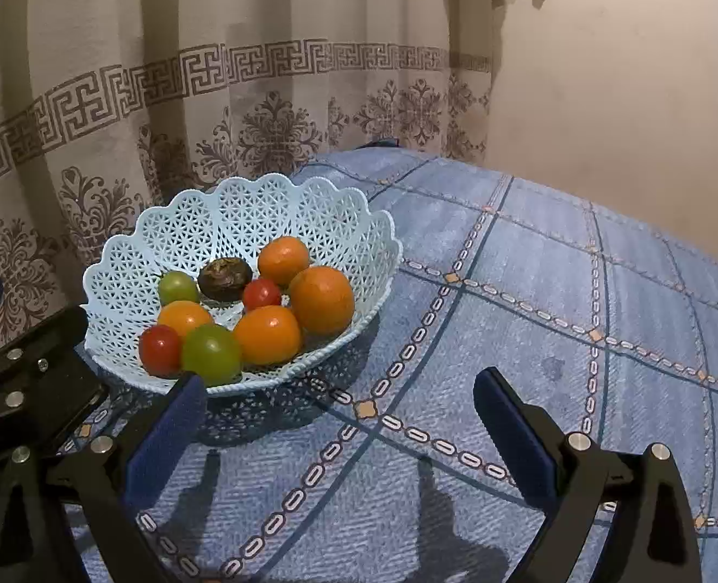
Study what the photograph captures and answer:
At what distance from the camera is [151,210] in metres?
0.237

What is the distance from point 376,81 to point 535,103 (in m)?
0.635

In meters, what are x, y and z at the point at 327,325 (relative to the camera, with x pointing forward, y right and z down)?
(0.181, -0.017, 0.019)

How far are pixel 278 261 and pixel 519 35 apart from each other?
105.6 cm

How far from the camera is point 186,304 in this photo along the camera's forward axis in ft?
0.626

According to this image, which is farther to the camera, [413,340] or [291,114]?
[291,114]

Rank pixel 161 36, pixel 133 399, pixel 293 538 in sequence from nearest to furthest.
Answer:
pixel 293 538, pixel 133 399, pixel 161 36

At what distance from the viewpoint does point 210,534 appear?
117mm

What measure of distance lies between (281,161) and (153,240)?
25.3 centimetres

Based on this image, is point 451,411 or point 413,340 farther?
point 413,340

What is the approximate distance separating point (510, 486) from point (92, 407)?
10.05 inches

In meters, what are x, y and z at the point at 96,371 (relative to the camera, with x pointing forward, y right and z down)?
(0.180, -0.186, 0.060)

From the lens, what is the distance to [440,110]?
2.053 feet

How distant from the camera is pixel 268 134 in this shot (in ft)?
1.370

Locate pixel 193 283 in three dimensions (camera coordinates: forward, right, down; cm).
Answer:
(22.6, -12.3, -0.5)

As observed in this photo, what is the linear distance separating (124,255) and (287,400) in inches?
6.78

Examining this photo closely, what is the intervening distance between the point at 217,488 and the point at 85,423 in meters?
0.108

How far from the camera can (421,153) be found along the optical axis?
500mm

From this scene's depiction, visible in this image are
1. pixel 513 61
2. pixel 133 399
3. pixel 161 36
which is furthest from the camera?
pixel 513 61

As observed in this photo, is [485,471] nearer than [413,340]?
Yes

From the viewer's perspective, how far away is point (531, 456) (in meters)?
0.071

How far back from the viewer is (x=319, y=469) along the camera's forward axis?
0.149 meters

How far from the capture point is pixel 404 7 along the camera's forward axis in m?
0.456
